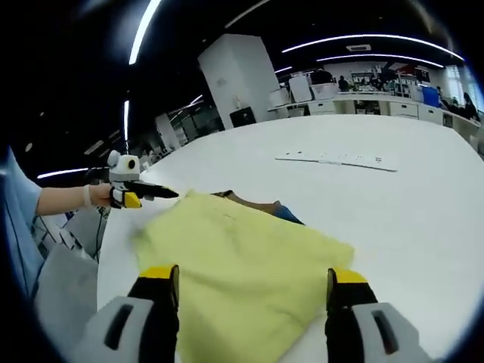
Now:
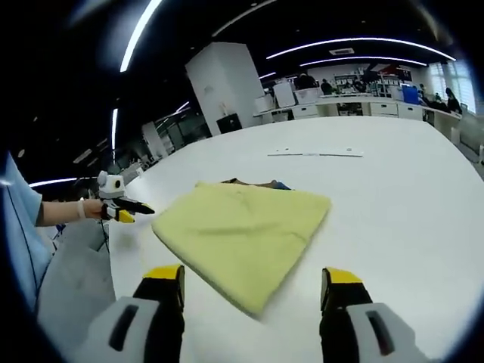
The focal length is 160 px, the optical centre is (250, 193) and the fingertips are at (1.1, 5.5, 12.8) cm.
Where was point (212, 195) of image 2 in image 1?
[198, 214]
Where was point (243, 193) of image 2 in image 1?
[233, 217]
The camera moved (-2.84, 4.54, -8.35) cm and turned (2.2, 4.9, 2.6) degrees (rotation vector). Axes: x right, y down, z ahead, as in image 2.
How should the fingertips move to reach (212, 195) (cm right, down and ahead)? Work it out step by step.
In image 1: (198, 214)
Lens distortion: small
With the camera's turn undone = (198, 214) rotated by (-2.2, -4.9, -2.6) degrees = (183, 224)
Shift in x = 183 - 212 = -29 px
Pixels from centre = 183 - 250 = -67 px
Depth = (focal length · move right - pixels from centre · move ahead) / shift = (160 · (-2.84) - (-67) · (-8.35)) / (-29) = (-454.4 - 559.45) / (-29) = -1013.85 / (-29) = 35.0 cm
Right of the camera = (x - centre x) · depth / focal length = (212 - 250) · 35.0 / 160 = -8.3 cm
Down from the camera = (y - centre y) · depth / focal length = (195 - 193) · 35.0 / 160 = 0.4 cm
Offset = (right, down, depth) - fingertips = (-8.3, 0.4, 35.0) - (1.1, 5.5, 12.8) = (-9.4, -5.1, 22.2) cm
Between the fingers? no
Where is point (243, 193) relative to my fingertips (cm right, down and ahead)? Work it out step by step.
In image 1: (233, 217)
Lens distortion: small
With the camera's turn undone = (233, 217) rotated by (-2.2, -4.9, -2.6) degrees = (220, 225)
Shift in y = 225 - 193 = 32 px
Pixels from centre = 225 - 193 = 32 px
Depth = (focal length · move down - pixels from centre · move ahead) / shift = (160 · 4.54 - 32 · (-8.35)) / 32 = (726.4 - (-267.2)) / 32 = 993.6 / 32 = 31.1 cm
Right of the camera ≈ -1.2 cm
Down from the camera ≈ 0.0 cm
Offset = (right, down, depth) - fingertips = (-1.2, 0.0, 31.1) - (1.1, 5.5, 12.8) = (-2.3, -5.5, 18.3) cm
Between the fingers? no
